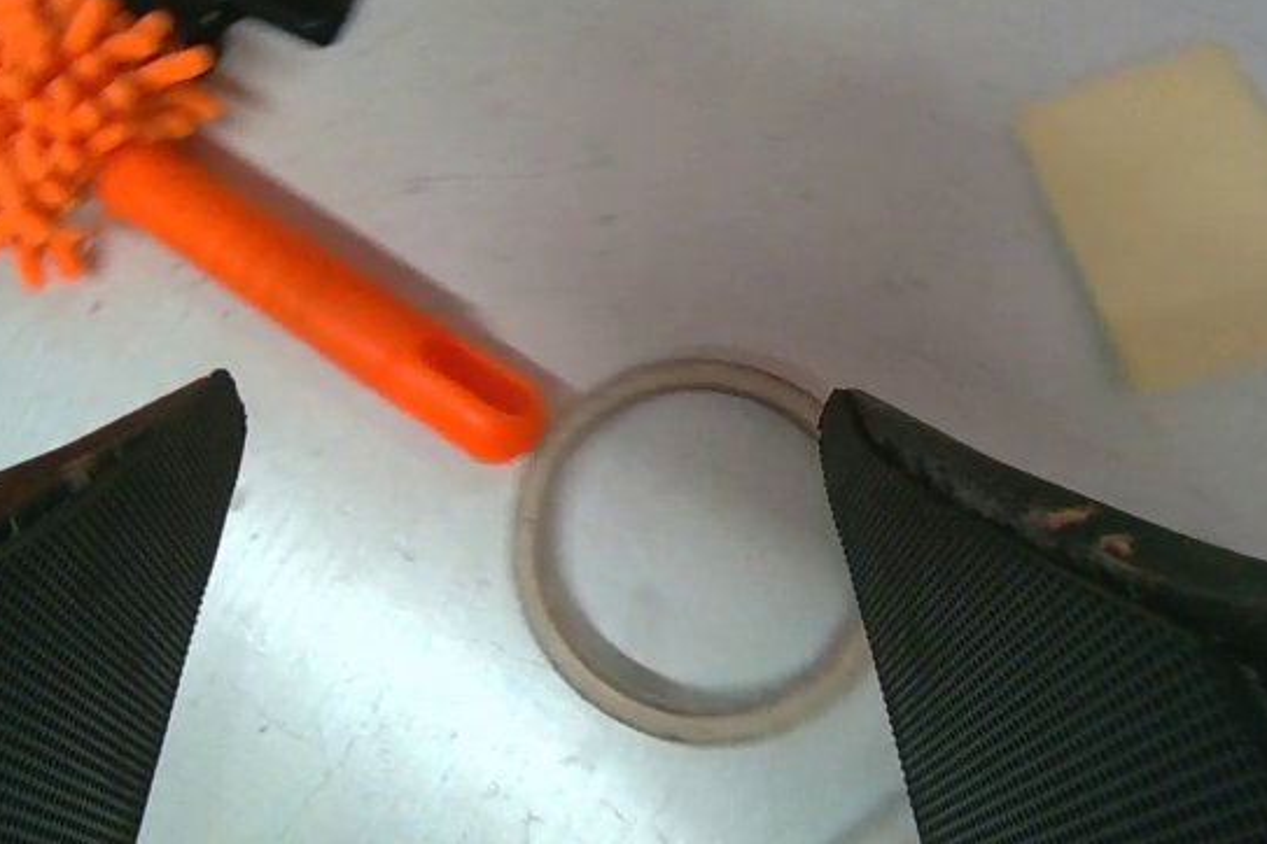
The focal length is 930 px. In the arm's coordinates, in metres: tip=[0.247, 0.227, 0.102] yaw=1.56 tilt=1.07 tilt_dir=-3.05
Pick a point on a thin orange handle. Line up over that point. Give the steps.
Thin orange handle: pixel (437, 376)
Going straight down, the gripper lands at: (603, 428)
Offset right in the image ≈ -0.038 m
Offset up in the image ≈ 0.012 m
Image right, in the arm's axes = (cos(yaw), sin(yaw)) = (cos(1.56), sin(1.56)) = (0.011, 1.000)
Image up, in the arm's axes = (-sin(yaw), cos(yaw)) = (-1.000, 0.011)
Move = offset right * image right + offset up * image up = -0.038 * (0.011, 1.000) + 0.012 * (-1.000, 0.011) = (-0.012, -0.038) m
New position = tip + move = (0.247, 0.227) + (-0.012, -0.038) = (0.235, 0.189) m
Length of the move = sqrt((-0.012)^2 + (-0.038)^2) = 0.040 m
Already lined up (within 0.02 m)? 0.040 >= 0.02, so no
